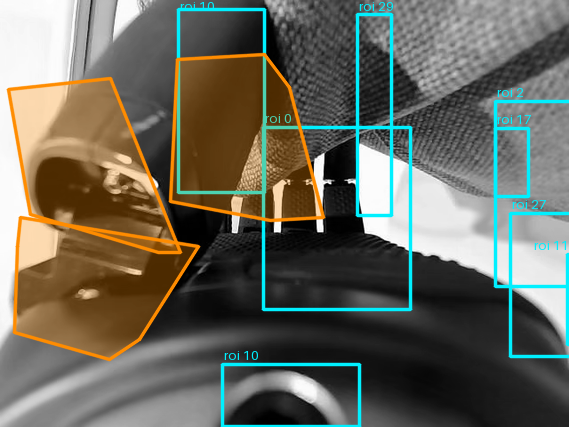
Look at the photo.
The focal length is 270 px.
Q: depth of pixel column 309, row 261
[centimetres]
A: 6.9
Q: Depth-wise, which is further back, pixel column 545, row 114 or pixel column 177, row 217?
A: pixel column 545, row 114
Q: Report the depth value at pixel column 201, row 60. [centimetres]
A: 6.6
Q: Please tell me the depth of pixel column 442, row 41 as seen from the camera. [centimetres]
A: 6.6
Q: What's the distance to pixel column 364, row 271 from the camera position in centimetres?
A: 6.5
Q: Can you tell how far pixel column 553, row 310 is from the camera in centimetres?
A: 21.2
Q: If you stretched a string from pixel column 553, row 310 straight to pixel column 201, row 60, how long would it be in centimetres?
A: 30.8
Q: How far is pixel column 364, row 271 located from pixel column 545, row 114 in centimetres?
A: 7.4
